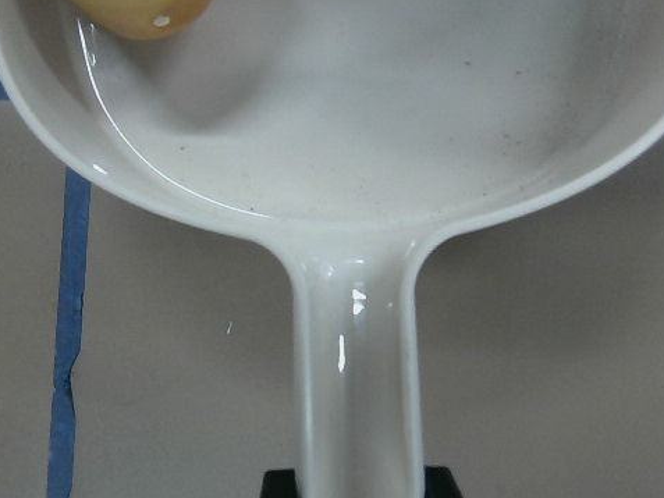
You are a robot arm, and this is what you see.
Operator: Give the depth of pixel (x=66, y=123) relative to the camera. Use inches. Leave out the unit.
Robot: 7.7
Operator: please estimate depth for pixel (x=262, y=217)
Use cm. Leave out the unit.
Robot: 21.8
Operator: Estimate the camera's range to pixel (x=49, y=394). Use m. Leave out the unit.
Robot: 0.247
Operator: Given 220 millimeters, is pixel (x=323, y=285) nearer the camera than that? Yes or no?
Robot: yes
